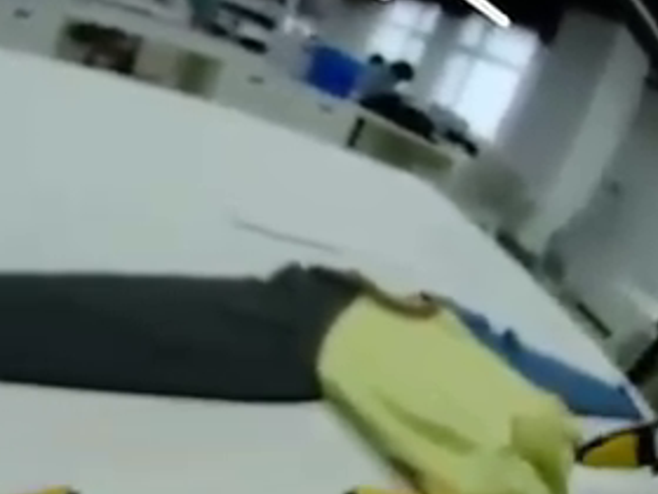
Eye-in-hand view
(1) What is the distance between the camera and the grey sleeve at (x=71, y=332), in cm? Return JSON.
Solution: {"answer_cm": 26.7}
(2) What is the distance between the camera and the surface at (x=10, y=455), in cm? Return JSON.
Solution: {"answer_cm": 17.8}
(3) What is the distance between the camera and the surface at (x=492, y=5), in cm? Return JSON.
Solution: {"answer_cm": 510.9}
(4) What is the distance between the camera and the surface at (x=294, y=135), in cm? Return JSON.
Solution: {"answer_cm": 111.9}
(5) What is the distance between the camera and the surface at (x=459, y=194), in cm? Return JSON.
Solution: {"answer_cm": 280.7}
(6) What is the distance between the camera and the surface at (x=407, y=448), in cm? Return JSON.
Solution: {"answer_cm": 31.4}
